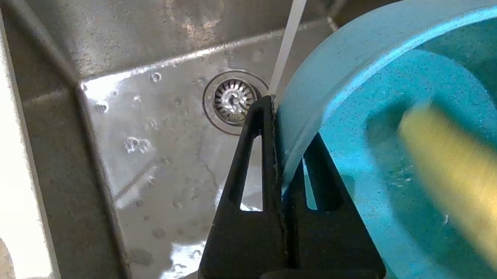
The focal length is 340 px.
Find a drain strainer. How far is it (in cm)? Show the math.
Pixel: (235, 89)
Endpoints: (213, 124), (247, 72)
Apparent size = √((247 - 213)² + (124 - 72)²) = 62 px
Real size ≈ 10.9 cm
Distance from the camera = focal length · real size / apparent size = 340 · 10.9 / 62 = 59.8 cm
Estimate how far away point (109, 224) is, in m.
0.468
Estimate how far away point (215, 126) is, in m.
0.551
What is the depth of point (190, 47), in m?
0.558
